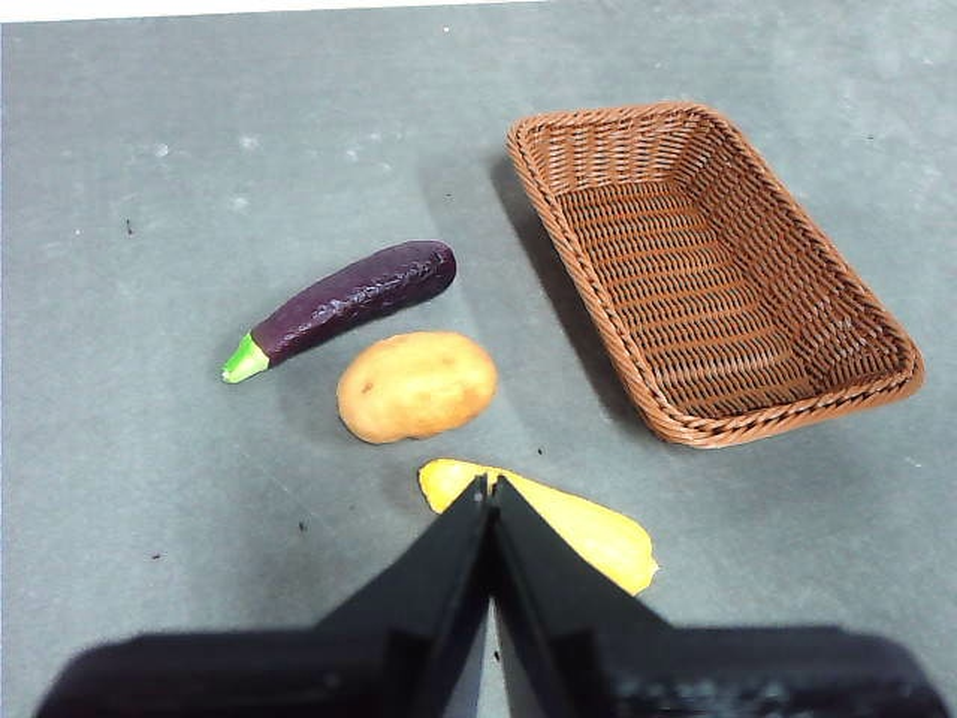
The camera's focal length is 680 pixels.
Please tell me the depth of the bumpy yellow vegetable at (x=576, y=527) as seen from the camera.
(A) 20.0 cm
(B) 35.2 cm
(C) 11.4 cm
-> B
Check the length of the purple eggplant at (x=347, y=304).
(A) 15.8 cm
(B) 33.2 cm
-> A
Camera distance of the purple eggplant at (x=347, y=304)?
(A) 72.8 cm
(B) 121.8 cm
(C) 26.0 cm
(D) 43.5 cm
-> D
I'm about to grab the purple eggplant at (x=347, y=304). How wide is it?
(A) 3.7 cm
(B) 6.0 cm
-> A
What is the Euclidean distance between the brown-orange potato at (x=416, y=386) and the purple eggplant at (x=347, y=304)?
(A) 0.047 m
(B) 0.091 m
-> B
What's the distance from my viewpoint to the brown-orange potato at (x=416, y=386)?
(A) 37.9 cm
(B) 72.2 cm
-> A
